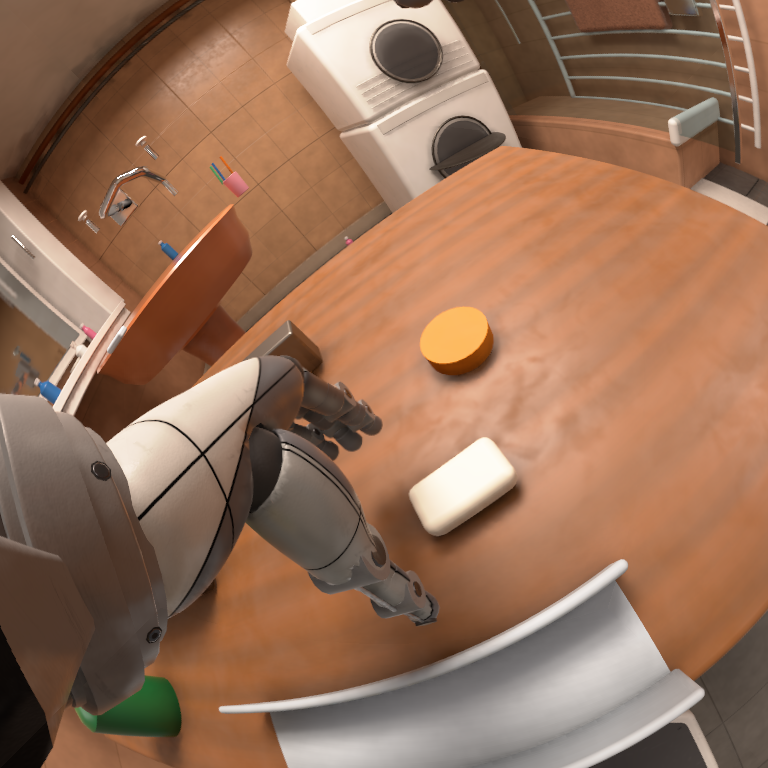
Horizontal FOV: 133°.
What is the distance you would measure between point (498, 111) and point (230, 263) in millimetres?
1782

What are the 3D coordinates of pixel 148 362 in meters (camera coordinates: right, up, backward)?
(-0.920, 0.084, -1.065)

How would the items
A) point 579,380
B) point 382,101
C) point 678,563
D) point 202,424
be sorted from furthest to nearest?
1. point 382,101
2. point 579,380
3. point 678,563
4. point 202,424

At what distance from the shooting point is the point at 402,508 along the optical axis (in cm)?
23.5

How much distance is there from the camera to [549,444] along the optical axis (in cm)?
20.2

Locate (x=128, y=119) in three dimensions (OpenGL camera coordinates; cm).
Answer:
(-190.8, 197.6, -136.0)

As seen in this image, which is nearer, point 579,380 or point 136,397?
point 579,380

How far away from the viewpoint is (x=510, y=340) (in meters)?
0.266

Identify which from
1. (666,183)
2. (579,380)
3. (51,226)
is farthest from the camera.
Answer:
(51,226)

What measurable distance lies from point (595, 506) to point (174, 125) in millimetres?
2963

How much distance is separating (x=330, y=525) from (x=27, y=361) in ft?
6.490

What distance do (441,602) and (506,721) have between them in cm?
9.5

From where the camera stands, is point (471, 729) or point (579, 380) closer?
point (471, 729)

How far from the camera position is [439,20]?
3.271 feet

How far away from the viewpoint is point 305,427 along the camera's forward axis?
0.691 ft

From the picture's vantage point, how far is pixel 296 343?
14.26 inches

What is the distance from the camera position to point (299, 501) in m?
0.081

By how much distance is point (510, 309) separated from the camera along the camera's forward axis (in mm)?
284

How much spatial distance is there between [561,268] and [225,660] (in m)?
0.514

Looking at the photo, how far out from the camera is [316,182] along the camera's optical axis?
228.1cm

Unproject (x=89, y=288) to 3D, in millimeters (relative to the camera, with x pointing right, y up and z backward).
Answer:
(-1760, 571, -1364)

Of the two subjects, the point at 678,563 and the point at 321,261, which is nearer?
the point at 678,563

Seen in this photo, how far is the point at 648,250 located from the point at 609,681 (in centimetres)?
34.3
